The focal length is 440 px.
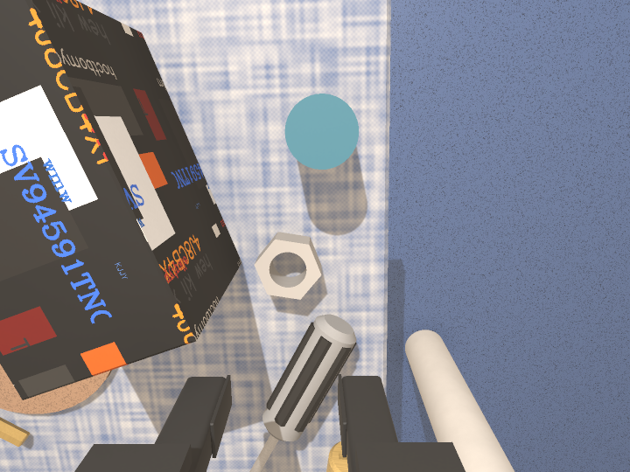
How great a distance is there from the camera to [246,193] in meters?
0.195

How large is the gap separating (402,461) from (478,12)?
926 millimetres

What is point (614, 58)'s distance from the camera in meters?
0.849

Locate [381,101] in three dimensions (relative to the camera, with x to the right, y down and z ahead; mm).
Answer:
(28, -57, 184)

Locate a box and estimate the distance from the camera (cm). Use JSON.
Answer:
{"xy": [96, 202], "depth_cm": 11.8}

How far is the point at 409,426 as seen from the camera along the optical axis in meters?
1.068

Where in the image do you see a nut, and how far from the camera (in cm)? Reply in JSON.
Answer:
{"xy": [283, 281], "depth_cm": 19.7}

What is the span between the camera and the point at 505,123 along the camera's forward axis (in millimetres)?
884

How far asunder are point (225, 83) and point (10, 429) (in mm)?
206

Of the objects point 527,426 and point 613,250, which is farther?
point 527,426

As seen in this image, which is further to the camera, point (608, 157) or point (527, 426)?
point (527, 426)

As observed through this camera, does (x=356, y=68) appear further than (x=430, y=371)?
No

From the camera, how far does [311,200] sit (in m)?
0.195

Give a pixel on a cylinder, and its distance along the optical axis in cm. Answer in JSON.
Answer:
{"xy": [321, 131], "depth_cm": 15.6}

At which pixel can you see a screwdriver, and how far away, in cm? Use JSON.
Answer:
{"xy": [306, 381], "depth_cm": 19.3}

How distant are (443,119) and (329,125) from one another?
0.798 metres

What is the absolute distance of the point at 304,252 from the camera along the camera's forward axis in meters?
0.187

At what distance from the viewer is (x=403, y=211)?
0.934m

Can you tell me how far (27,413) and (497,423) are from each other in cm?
109.1

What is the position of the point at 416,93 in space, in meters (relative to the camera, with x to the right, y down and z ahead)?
(0.203, -0.287, 0.873)

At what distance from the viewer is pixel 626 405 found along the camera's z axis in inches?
41.03
